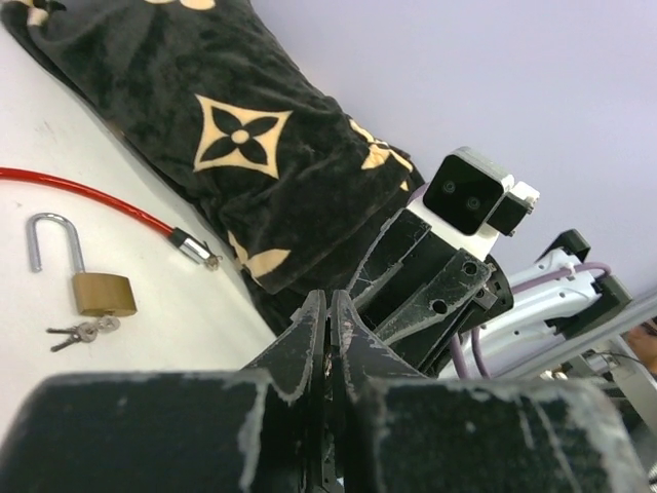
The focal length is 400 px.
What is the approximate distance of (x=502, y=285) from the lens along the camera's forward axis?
294 millimetres

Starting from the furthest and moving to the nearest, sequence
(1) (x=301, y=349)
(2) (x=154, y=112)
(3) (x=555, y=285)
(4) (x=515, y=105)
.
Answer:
(4) (x=515, y=105), (2) (x=154, y=112), (3) (x=555, y=285), (1) (x=301, y=349)

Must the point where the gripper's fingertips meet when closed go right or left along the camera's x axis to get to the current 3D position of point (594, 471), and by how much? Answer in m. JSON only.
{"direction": "right", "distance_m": 0.022}

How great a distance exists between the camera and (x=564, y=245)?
1.421 feet

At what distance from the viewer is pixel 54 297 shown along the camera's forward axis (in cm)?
38.7

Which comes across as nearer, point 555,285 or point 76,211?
point 555,285

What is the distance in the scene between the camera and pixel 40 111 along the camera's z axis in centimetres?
52.1

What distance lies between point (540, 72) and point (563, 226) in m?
0.27

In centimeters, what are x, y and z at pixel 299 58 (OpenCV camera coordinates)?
(-6.7, -35.4, 75.3)

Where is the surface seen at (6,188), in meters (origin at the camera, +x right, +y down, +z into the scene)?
(-0.346, -0.060, 0.418)

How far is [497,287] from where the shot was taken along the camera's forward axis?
0.968ft

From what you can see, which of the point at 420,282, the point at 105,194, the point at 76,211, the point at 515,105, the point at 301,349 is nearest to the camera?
the point at 301,349

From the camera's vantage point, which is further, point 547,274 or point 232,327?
point 232,327

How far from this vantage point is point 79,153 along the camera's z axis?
53.0 cm

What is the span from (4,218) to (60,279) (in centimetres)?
8.1

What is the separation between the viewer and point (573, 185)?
0.69 metres

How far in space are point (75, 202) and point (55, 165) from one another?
0.187 feet

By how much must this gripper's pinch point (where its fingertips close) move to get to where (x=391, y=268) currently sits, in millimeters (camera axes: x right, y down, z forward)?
(33, -7, 66)

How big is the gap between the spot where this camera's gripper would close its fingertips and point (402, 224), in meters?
0.10

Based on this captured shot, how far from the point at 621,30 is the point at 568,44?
0.07 metres

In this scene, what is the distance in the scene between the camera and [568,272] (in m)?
0.41

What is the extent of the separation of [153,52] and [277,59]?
0.18 metres

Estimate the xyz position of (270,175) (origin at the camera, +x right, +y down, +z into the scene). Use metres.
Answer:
(-0.094, -0.103, 0.584)

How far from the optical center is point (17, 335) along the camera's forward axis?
0.34 meters

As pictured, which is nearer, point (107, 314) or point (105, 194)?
point (107, 314)

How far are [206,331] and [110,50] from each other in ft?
1.38

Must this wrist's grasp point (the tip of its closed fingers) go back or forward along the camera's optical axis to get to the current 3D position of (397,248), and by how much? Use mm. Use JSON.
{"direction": "forward", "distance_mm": 73}
